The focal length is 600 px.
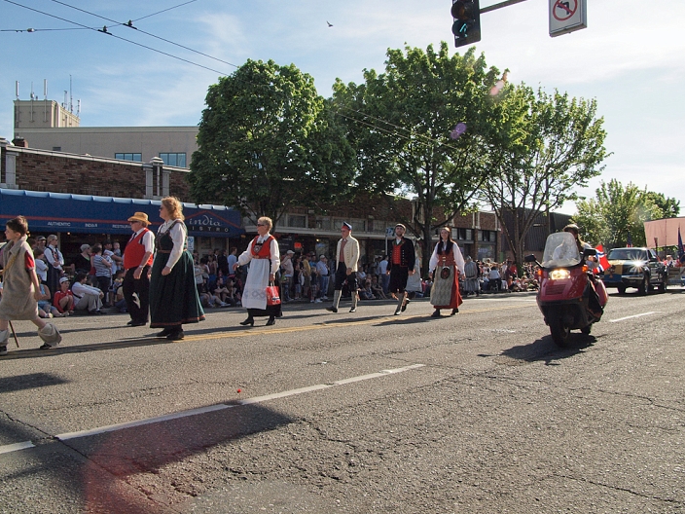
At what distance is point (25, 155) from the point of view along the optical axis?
2251cm

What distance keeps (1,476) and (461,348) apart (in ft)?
18.7

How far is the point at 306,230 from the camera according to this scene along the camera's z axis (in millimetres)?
30581

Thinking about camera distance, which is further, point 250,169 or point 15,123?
point 15,123

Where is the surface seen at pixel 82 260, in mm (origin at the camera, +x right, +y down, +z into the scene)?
(-9955, 129, 22890)

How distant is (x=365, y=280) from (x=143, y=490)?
1962 centimetres

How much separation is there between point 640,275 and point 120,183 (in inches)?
819

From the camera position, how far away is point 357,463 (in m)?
3.63

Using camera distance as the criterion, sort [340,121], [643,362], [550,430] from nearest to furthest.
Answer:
[550,430], [643,362], [340,121]

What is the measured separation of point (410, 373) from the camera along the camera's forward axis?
20.0 ft

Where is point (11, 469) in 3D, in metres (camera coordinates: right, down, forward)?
(-1.84, 1.18, 3.33)

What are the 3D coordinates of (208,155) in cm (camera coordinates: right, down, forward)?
(-508, -386, 2271)

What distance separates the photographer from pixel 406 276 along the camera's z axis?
1264cm

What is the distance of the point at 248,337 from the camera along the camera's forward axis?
8.35 m

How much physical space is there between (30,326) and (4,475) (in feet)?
22.3

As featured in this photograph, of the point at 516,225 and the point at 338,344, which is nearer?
the point at 338,344

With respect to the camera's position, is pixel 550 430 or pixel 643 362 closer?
pixel 550 430

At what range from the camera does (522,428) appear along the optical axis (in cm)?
438

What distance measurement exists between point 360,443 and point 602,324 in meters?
8.01

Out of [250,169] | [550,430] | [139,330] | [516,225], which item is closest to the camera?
[550,430]

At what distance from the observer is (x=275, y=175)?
2262cm

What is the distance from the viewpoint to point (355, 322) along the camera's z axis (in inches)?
419

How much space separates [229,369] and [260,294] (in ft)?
10.9
